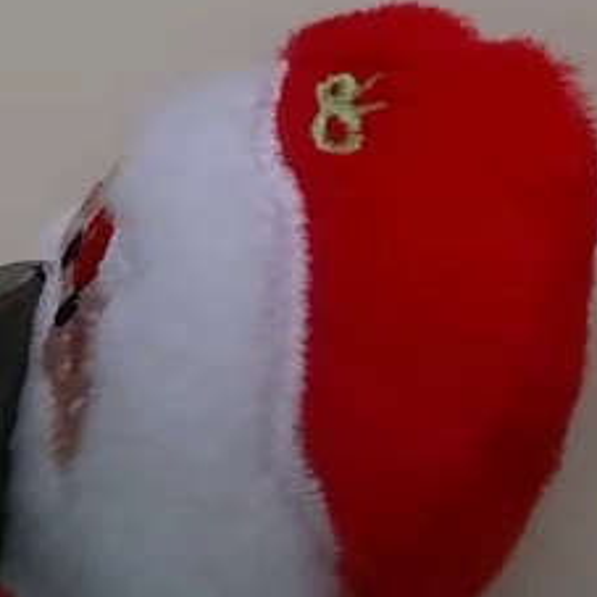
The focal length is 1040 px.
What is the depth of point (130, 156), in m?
0.096
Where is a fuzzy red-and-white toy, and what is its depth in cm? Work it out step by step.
Location: (309, 356)
Endpoints: (34, 322), (568, 417)
Size in the image = √((568 − 34)² + (417 − 322)²) = 542 px
Actual size ≈ 4.5 cm
Distance from the camera = focal length × actual size / size in the image = 1040 × 4.5 / 542 = 8.6 cm
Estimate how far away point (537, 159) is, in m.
0.088
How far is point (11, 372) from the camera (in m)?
0.082
